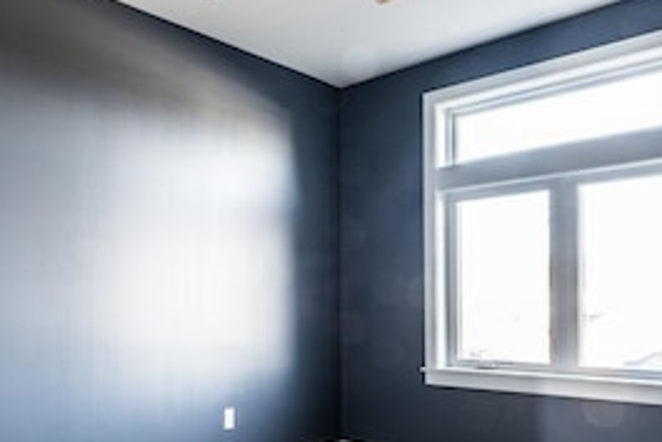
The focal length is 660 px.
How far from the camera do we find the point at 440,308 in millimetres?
4340

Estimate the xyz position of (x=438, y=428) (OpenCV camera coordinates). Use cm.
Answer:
(66, 134, 422)

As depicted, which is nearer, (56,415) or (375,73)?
(56,415)

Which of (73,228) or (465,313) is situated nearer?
(73,228)

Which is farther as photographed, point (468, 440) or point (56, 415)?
point (468, 440)

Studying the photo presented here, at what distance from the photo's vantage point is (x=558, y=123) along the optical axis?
13.6 ft

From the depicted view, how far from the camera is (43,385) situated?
2929mm

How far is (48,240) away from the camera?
3048mm

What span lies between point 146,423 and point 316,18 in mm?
2438

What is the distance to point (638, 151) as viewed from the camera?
3.75 metres

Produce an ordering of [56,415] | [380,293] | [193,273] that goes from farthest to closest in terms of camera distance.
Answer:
[380,293] > [193,273] > [56,415]

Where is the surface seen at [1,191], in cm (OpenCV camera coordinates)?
(-152, -14, 289)

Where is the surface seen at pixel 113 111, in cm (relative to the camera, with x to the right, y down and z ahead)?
(-116, -57, 344)

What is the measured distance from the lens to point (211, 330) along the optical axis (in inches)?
151

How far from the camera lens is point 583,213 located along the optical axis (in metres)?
3.93

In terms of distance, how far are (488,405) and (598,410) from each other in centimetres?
60

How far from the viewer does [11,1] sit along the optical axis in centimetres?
305

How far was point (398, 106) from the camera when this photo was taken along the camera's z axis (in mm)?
4671

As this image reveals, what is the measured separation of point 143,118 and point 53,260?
0.97m

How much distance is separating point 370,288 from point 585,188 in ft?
4.86

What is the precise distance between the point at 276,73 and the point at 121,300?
77.1 inches

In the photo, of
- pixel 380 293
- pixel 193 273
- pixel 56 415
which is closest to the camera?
pixel 56 415

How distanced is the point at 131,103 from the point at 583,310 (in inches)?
108
